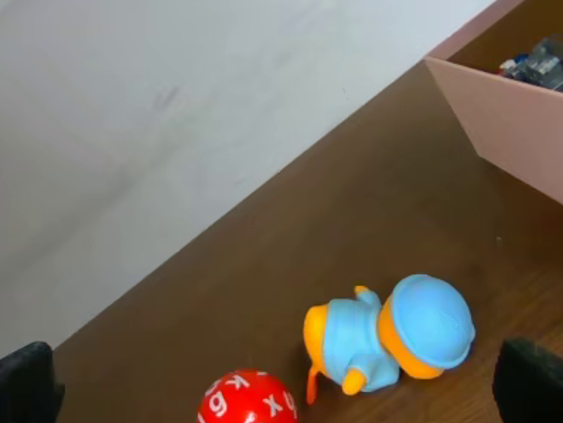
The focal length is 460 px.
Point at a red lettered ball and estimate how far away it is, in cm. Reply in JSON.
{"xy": [248, 413], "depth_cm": 26.4}
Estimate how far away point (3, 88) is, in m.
0.543
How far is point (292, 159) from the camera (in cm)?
63.5
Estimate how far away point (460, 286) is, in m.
0.306
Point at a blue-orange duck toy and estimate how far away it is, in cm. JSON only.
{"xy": [393, 331], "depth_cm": 26.0}
